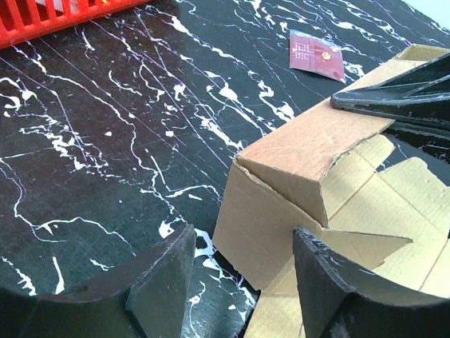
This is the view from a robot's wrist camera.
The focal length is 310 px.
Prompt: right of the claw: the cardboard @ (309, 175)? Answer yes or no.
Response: yes

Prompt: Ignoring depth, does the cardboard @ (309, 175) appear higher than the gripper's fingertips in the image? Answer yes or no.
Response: Yes.

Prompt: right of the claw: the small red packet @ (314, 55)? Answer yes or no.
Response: yes

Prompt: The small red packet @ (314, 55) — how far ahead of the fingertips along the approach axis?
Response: The small red packet @ (314, 55) is 28.4 cm ahead.

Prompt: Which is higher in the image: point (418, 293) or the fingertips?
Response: In the image, the fingertips appear higher than point (418, 293).

